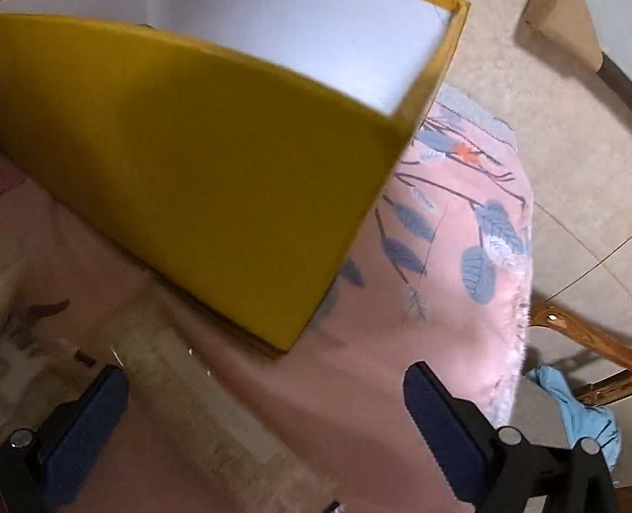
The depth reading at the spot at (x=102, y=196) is 114 millimetres.
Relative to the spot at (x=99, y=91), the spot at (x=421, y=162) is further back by 172 millimetres.
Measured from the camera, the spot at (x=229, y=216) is 83 millimetres away.
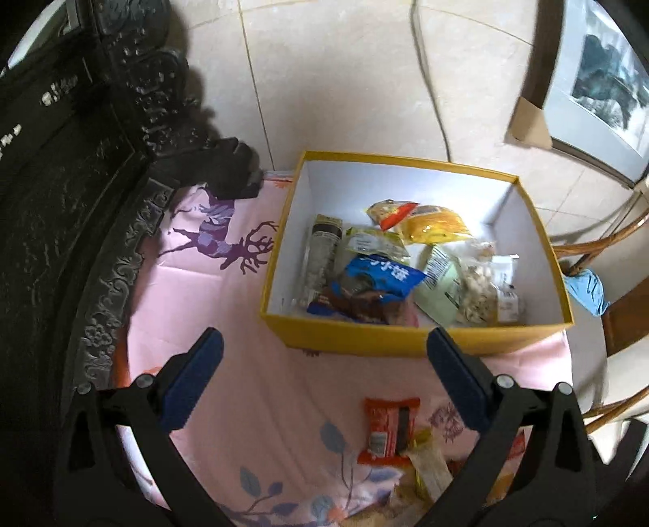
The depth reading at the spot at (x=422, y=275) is 261 millimetres.
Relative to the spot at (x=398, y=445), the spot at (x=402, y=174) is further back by 118 millimetres.
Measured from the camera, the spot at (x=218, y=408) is 249 millimetres away.
